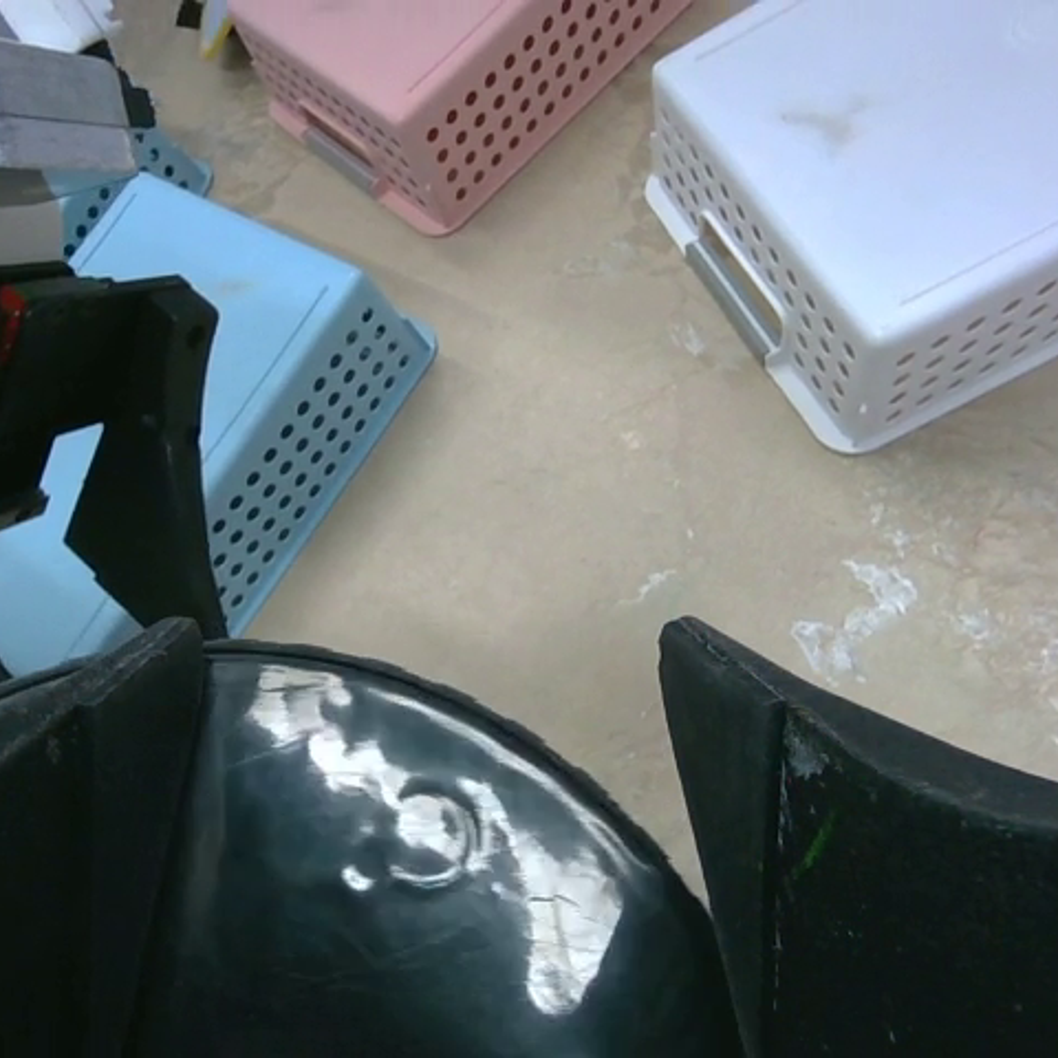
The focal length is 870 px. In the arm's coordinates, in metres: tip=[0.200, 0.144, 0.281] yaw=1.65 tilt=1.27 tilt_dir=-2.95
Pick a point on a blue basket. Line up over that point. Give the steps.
Blue basket: pixel (316, 358)
Spot straight below the gripper: (638, 775)
Error right in the picture ~ -0.134 m
Error up in the picture ~ 0.200 m
Picture right, in the arm's axes = (cos(yaw), sin(yaw)) = (cos(1.65), sin(1.65)) = (-0.079, 0.997)
Picture up, in the arm's axes = (-sin(yaw), cos(yaw)) = (-0.997, -0.079)
Move = error right * picture right + error up * picture up = -0.134 * (-0.079, 0.997) + 0.200 * (-0.997, -0.079) = (-0.189, -0.149) m
Target = tip + move = (0.200, 0.144) + (-0.189, -0.149) = (0.011, -0.005) m
Length of the move = sqrt((-0.189)**2 + (-0.149)**2) = 0.241 m
Already lined up (within 0.02 m)? 0.241 >= 0.02, so no
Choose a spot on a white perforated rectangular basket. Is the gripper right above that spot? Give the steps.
White perforated rectangular basket: pixel (889, 177)
Spot straight below the gripper: (638, 775)
Error right in the picture ~ 0.132 m
Error up in the picture ~ 0.227 m
Picture right, in the arm's axes = (cos(yaw), sin(yaw)) = (cos(1.65), sin(1.65)) = (-0.079, 0.997)
Picture up, in the arm's axes = (-sin(yaw), cos(yaw)) = (-0.997, -0.079)
Move = error right * picture right + error up * picture up = 0.132 * (-0.079, 0.997) + 0.227 * (-0.997, -0.079) = (-0.237, 0.114) m
Target = tip + move = (0.200, 0.144) + (-0.237, 0.114) = (-0.037, 0.258) m
Length of the move = sqrt((-0.237)**2 + 0.114**2) = 0.263 m
Lined up (within 0.02 m)? 0.263 >= 0.02, so no
